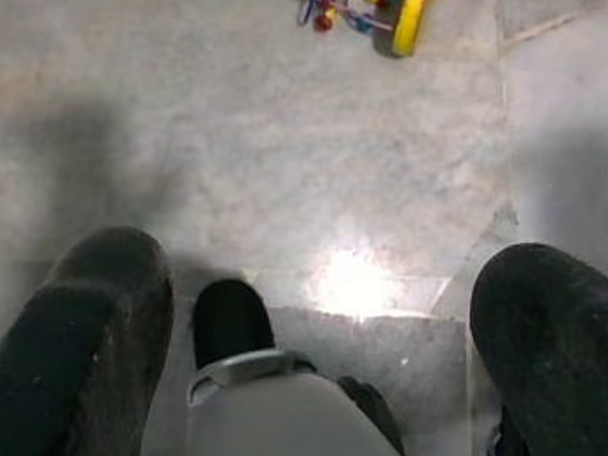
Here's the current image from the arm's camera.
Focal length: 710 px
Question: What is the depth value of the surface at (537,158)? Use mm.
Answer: 690 mm

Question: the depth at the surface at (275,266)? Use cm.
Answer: 66.8 cm

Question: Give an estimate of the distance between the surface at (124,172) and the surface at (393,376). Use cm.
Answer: 31.4 cm

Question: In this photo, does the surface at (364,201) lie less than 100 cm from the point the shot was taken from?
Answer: yes

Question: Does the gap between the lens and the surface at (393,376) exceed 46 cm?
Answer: yes

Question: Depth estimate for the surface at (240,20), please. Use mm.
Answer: 668 mm

